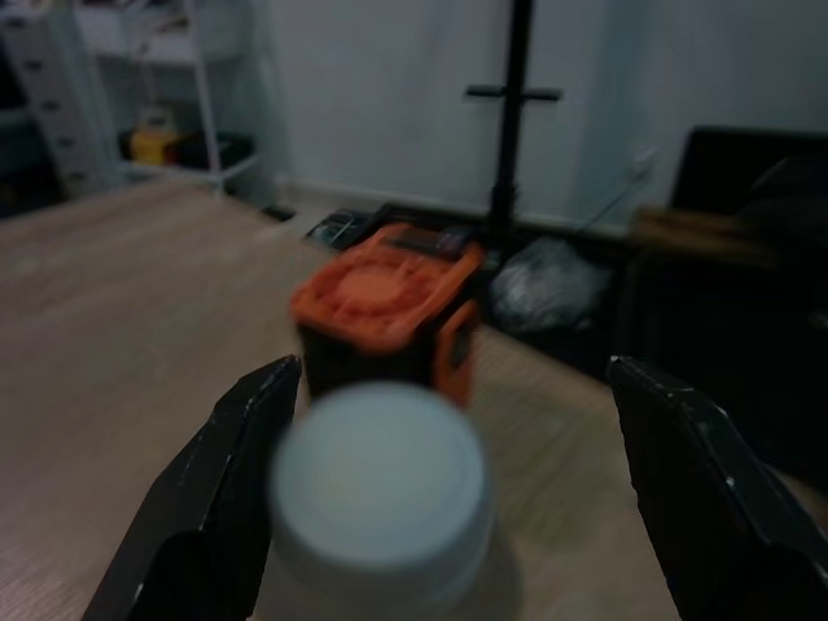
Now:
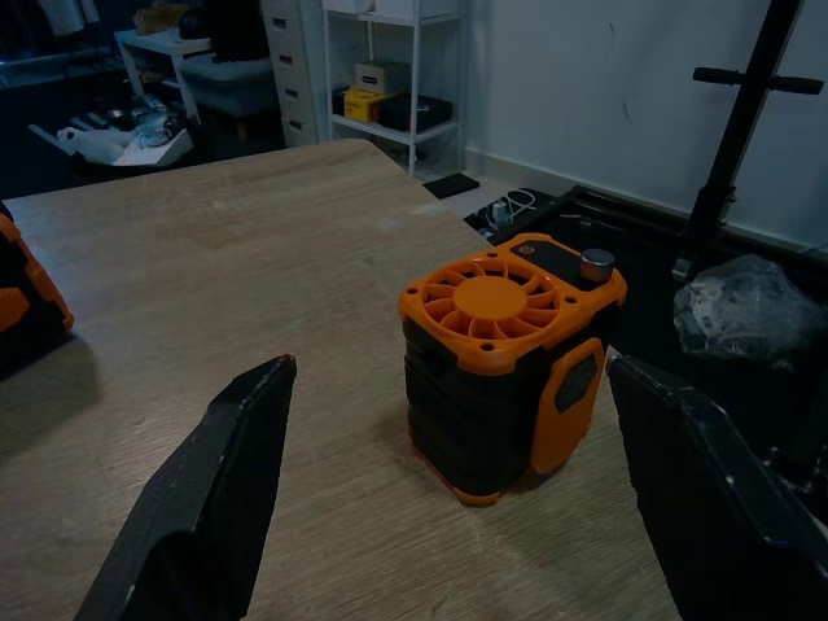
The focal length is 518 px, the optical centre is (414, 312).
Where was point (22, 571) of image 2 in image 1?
out of view
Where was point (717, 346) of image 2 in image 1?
[536, 319]
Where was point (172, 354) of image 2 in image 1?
[20, 430]
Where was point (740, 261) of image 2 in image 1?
[536, 244]
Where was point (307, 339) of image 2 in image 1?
[178, 378]
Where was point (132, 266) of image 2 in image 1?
out of view
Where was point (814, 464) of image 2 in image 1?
hidden
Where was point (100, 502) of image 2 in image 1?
out of view
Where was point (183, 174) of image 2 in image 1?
out of view
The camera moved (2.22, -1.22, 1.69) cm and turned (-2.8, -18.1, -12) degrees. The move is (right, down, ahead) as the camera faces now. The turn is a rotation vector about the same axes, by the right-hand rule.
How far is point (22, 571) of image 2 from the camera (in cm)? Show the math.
Match in image 1: out of view, so can't triangulate
Depth by eye ~ 19.5 cm
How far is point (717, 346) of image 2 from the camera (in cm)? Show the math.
Match in image 1: (536, 319)
Lens distortion: small
With the camera's turn undone = (536, 319) rotated by (2.8, 18.1, 12) degrees = (726, 340)
Shift in x = 726 - 717 = 9 px, too small to triangulate
Depth by eye ~ 119.1 cm
